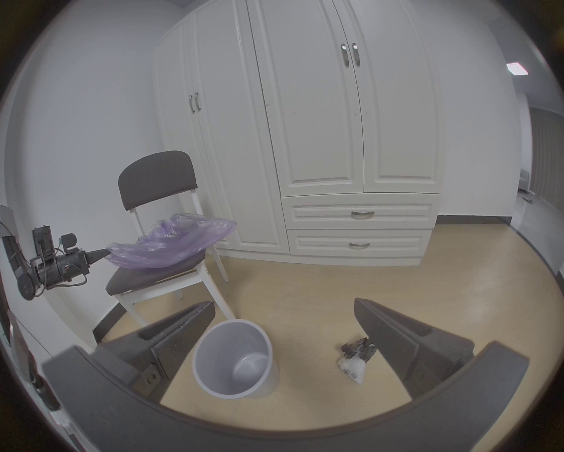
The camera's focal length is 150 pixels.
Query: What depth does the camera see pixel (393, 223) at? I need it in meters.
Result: about 0.642 meters
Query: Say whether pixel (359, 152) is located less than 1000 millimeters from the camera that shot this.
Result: yes
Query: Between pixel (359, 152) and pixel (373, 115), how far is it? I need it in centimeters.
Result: about 16.5 centimeters
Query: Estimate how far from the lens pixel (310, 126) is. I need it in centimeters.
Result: about 56.8 centimeters
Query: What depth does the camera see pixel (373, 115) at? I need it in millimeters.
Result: about 469 millimeters
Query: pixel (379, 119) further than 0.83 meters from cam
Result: no
